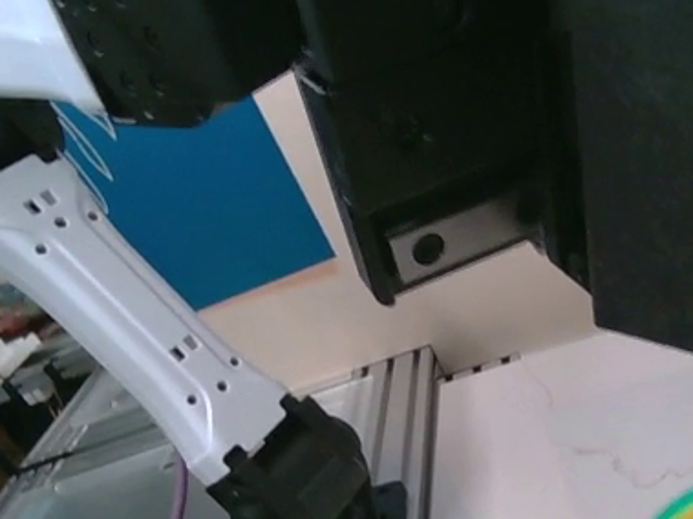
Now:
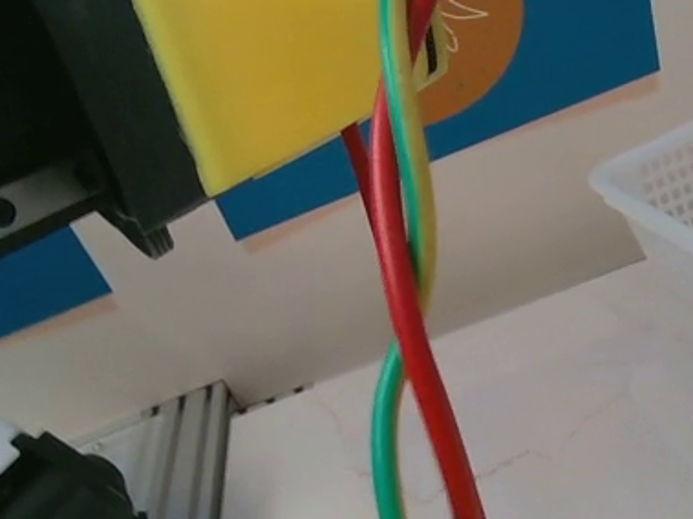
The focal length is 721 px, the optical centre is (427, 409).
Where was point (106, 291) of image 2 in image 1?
[330, 255]
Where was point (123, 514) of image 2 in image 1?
[360, 473]
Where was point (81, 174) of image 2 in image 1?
moved
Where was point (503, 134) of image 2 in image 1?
out of view
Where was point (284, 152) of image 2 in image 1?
moved
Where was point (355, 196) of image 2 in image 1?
hidden
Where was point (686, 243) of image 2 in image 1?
out of view
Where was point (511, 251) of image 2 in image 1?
out of view
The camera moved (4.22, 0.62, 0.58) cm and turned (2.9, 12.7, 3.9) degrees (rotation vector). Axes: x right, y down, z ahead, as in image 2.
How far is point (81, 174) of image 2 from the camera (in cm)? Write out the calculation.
Same point in image 1: it moved, so can't triangulate
Depth by eye: about 15.0 cm
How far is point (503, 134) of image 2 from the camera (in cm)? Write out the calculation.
Same point in image 1: out of view, so can't triangulate
Depth by eye: about 63.8 cm
